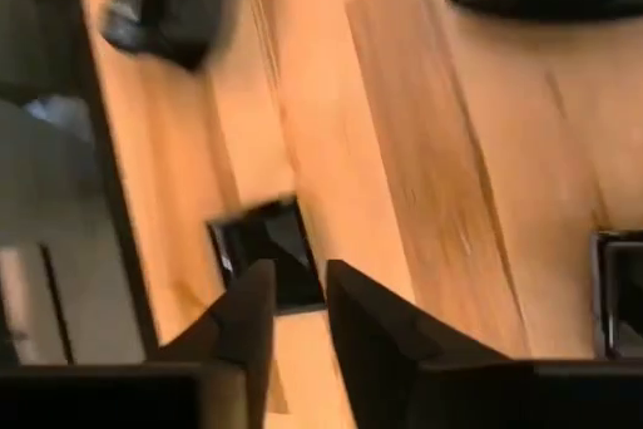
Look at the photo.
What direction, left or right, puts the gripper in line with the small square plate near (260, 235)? left
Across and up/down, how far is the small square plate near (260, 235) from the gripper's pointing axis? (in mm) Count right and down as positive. [-14, 40]
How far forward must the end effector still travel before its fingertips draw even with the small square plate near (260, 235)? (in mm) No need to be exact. 111
